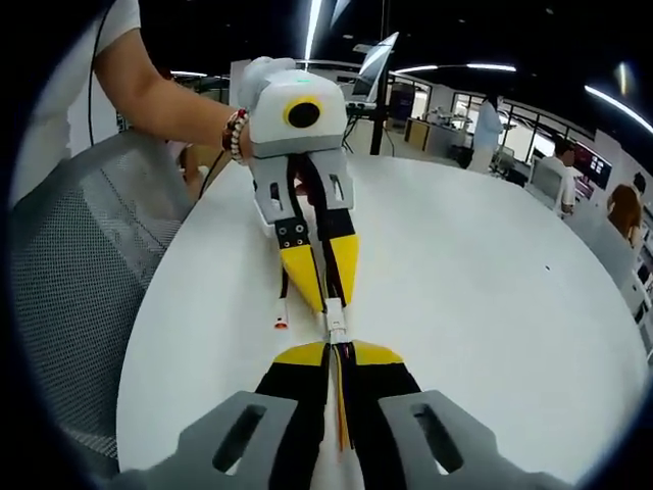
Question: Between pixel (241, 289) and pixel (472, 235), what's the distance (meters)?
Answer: 0.333 meters

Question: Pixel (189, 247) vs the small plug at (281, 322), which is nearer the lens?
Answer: The small plug at (281, 322)

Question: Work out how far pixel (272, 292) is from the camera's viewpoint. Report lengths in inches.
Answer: 7.3 inches

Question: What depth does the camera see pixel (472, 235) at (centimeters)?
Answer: 29.5 centimeters

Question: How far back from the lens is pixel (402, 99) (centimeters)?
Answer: 456.8 centimeters

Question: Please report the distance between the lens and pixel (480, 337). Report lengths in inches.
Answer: 6.2 inches

